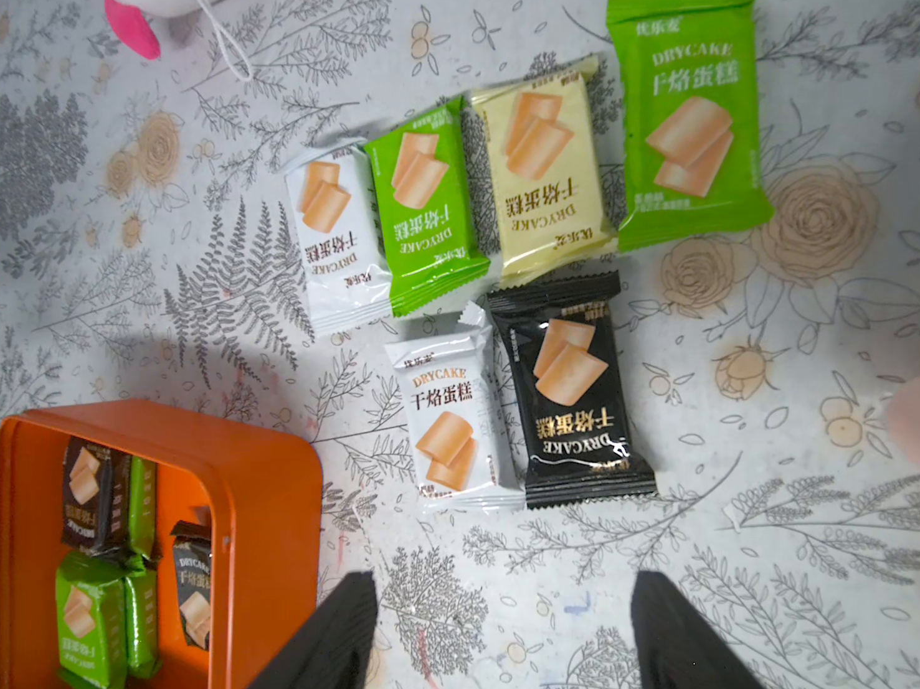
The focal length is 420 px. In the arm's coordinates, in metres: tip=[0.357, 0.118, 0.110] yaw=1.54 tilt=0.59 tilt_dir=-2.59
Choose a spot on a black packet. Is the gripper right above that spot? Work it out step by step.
Black packet: at (586, 463)
Spot straight below the gripper: (574, 492)
Offset right in the image ≈ 0.006 m
Offset up in the image ≈ 0.012 m
Image right, in the arm's axes = (cos(yaw), sin(yaw)) = (cos(1.54), sin(1.54)) = (0.031, 1.000)
Image up, in the arm's axes = (-sin(yaw), cos(yaw)) = (-1.000, 0.031)
Move = offset right * image right + offset up * image up = 0.006 * (0.031, 1.000) + 0.012 * (-1.000, 0.031) = (-0.012, 0.006) m
New position = tip + move = (0.357, 0.118) + (-0.012, 0.006) = (0.345, 0.124) m
Distance to move = sqrt((-0.012)^2 + 0.006^2) = 0.013 m
Lined up (within 0.02 m)? 0.013 < 0.02, so yes
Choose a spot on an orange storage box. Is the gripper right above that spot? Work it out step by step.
Orange storage box: at (245, 471)
Spot straight below the gripper: (574, 492)
Offset right in the image ≈ -0.148 m
Offset up in the image ≈ 0.000 m
Image right, in the arm's axes = (cos(yaw), sin(yaw)) = (cos(1.54), sin(1.54)) = (0.031, 1.000)
Image up, in the arm's axes = (-sin(yaw), cos(yaw)) = (-1.000, 0.031)
Move = offset right * image right + offset up * image up = -0.148 * (0.031, 1.000) + 0.000 * (-1.000, 0.031) = (-0.005, -0.148) m
New position = tip + move = (0.357, 0.118) + (-0.005, -0.148) = (0.352, -0.030) m
Distance to move = sqrt((-0.005)^2 + (-0.148)^2) = 0.148 m
Lined up (within 0.02 m)? 0.148 >= 0.02, so no
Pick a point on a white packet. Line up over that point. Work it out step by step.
White packet: at (349, 279)
Spot straight below the gripper: (574, 492)
Offset right in the image ≈ -0.111 m
Offset up in the image ≈ 0.087 m
Image right, in the arm's axes = (cos(yaw), sin(yaw)) = (cos(1.54), sin(1.54)) = (0.031, 1.000)
Image up, in the arm's axes = (-sin(yaw), cos(yaw)) = (-1.000, 0.031)
Move = offset right * image right + offset up * image up = -0.111 * (0.031, 1.000) + 0.087 * (-1.000, 0.031) = (-0.090, -0.108) m
New position = tip + move = (0.357, 0.118) + (-0.090, -0.108) = (0.267, 0.010) m
Distance to move = sqrt((-0.090)^2 + (-0.108)^2) = 0.141 m
Lined up already (within 0.02 m)? 0.141 >= 0.02, so no
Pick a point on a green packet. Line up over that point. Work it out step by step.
Green packet: at (681, 33)
Spot straight below the gripper: (574, 492)
Offset right in the image ≈ 0.040 m
Offset up in the image ≈ 0.158 m
Image right, in the arm's axes = (cos(yaw), sin(yaw)) = (cos(1.54), sin(1.54)) = (0.031, 1.000)
Image up, in the arm's axes = (-sin(yaw), cos(yaw)) = (-1.000, 0.031)
Move = offset right * image right + offset up * image up = 0.040 * (0.031, 1.000) + 0.158 * (-1.000, 0.031) = (-0.157, 0.045) m
New position = tip + move = (0.357, 0.118) + (-0.157, 0.045) = (0.200, 0.163) m
Distance to move = sqrt((-0.157)^2 + 0.045^2) = 0.163 m
Lined up already (within 0.02 m)? 0.163 >= 0.02, so no
